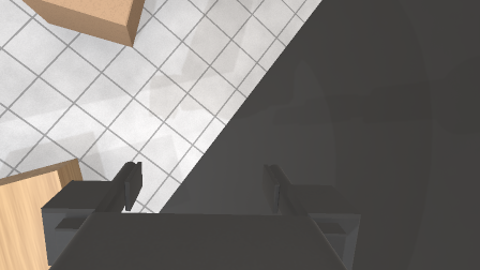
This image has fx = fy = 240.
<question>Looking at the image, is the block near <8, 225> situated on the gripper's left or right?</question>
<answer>left</answer>
